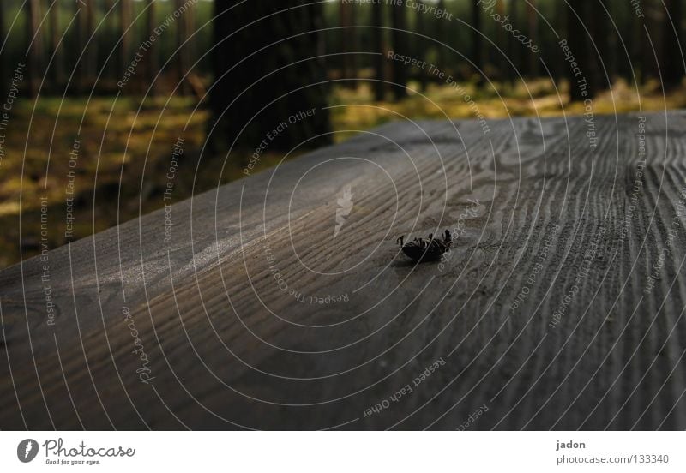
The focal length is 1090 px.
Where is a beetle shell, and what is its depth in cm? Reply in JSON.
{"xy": [424, 250], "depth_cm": 43.8}
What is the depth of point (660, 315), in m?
0.384
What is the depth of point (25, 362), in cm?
36.5
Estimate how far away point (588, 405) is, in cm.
34.1
